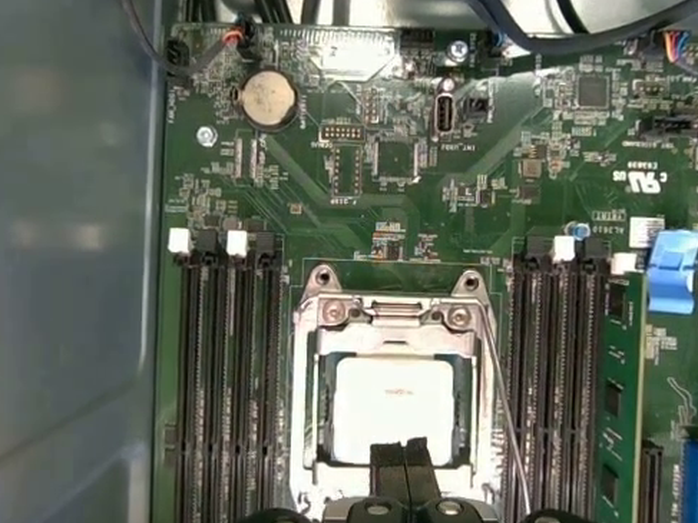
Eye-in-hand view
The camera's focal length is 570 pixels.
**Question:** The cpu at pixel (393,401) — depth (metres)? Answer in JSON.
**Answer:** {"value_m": 0.208}

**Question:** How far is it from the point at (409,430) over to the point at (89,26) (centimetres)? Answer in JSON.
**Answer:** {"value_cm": 16.8}

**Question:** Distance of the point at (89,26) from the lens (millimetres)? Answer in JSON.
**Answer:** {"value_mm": 163}

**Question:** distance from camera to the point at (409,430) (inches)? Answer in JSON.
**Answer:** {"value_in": 8.2}

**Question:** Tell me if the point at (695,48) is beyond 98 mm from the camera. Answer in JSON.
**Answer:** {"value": true}

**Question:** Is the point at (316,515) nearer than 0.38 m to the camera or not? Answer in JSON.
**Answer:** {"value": true}

